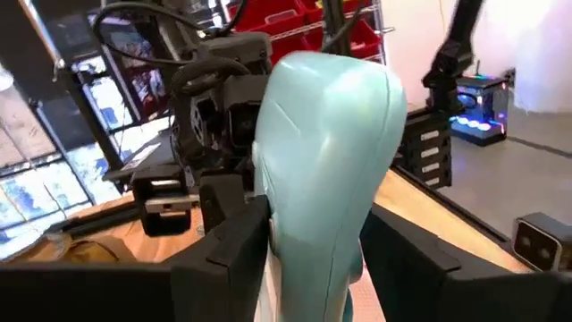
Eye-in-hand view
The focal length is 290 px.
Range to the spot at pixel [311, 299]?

Depth: 3.2 in.

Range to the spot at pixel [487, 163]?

Depth: 79.8 in.

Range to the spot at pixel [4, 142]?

Depth: 99.5 in.

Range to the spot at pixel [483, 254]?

Depth: 12.2 in.

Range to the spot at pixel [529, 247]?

Depth: 11.0 in.

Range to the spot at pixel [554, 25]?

Depth: 84.1 in.

